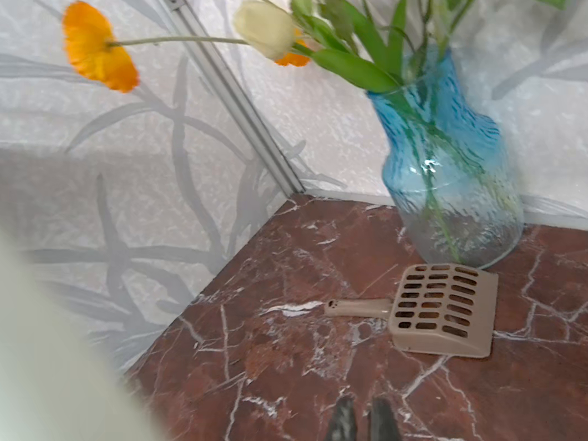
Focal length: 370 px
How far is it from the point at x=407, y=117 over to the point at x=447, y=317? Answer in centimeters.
17.3
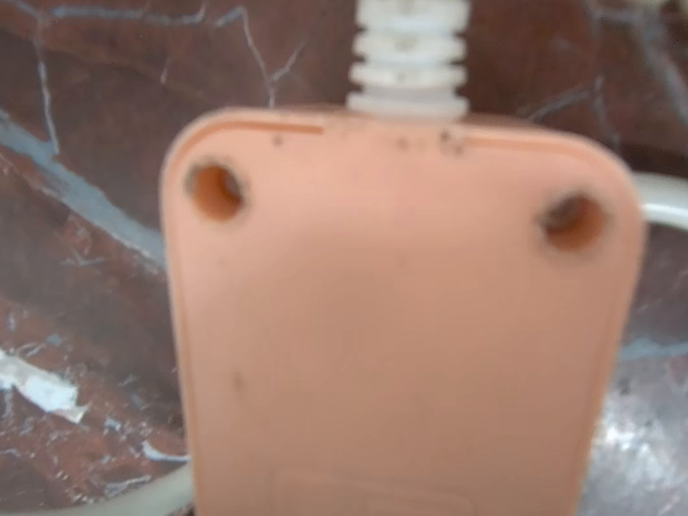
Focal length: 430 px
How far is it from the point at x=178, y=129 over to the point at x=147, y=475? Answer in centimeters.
8.5
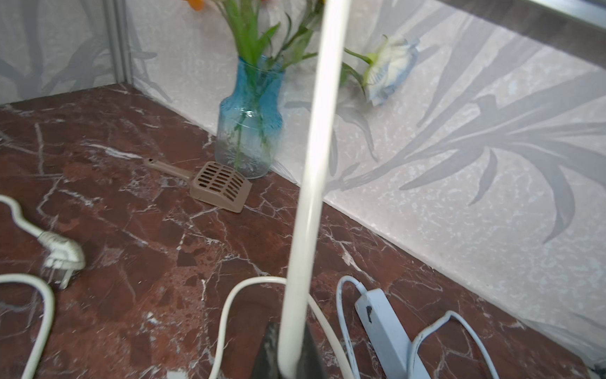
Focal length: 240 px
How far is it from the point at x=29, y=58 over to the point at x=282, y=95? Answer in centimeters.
50.6
